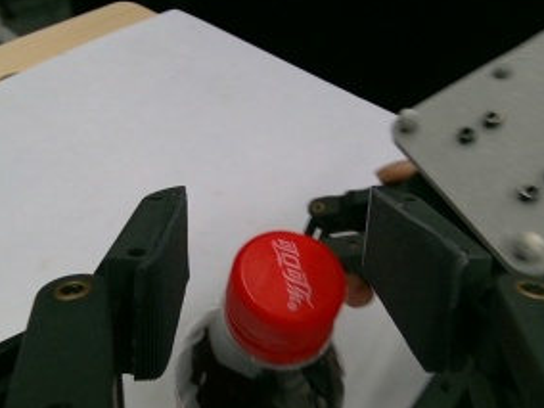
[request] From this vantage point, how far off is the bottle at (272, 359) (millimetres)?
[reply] 119
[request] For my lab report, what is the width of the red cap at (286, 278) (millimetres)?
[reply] 31
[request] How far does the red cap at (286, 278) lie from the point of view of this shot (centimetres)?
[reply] 11.7
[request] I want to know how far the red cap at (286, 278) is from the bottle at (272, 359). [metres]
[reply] 0.024
